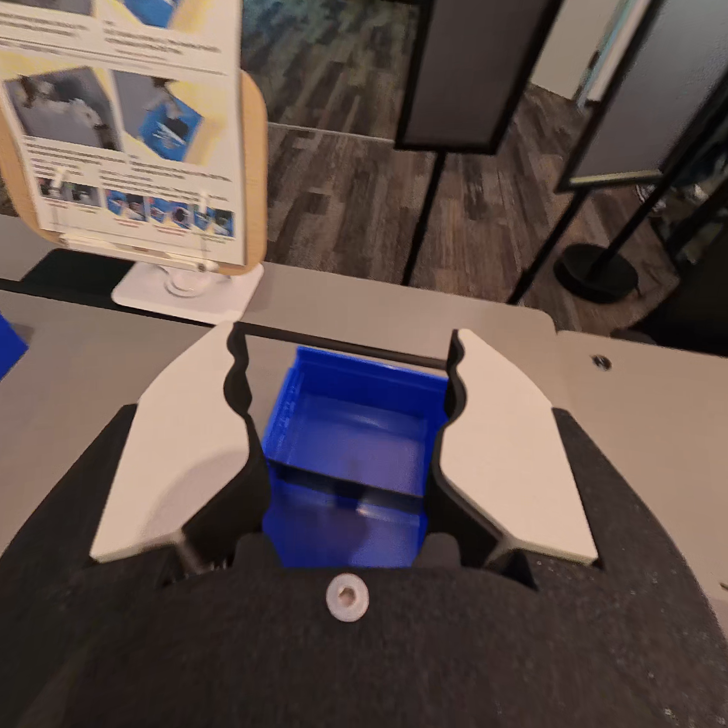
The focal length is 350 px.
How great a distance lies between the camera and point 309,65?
324.5 cm

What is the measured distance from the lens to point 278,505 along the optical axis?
440mm

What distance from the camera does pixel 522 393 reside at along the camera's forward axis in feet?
0.310

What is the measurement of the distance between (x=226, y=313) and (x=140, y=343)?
0.453ft

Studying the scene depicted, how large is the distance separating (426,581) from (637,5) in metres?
4.409

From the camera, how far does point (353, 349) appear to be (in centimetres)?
58.5

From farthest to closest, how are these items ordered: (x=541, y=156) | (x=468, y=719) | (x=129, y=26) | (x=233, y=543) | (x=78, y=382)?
(x=541, y=156) > (x=78, y=382) > (x=129, y=26) > (x=233, y=543) > (x=468, y=719)

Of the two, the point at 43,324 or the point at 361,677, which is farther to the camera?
the point at 43,324

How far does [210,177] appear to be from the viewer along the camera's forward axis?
408mm

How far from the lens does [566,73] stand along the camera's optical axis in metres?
3.212

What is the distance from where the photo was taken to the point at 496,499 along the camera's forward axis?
68 mm

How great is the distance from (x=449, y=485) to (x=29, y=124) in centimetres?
60.2

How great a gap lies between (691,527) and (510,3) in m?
0.876

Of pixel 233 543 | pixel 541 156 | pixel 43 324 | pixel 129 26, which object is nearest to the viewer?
pixel 233 543

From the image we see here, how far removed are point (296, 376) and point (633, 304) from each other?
6.460ft

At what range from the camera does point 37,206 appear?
43.9 cm

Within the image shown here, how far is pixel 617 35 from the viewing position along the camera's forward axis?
2.862 metres

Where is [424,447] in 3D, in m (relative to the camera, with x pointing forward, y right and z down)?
(0.501, 0.082, 0.117)

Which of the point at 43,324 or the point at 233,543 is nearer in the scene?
the point at 233,543

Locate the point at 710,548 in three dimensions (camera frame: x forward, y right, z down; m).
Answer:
(0.509, 0.469, 0.250)

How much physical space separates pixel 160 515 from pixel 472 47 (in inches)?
34.40

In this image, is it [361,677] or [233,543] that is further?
[233,543]

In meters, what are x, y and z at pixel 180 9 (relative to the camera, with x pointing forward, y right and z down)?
(0.328, -0.182, -0.349)
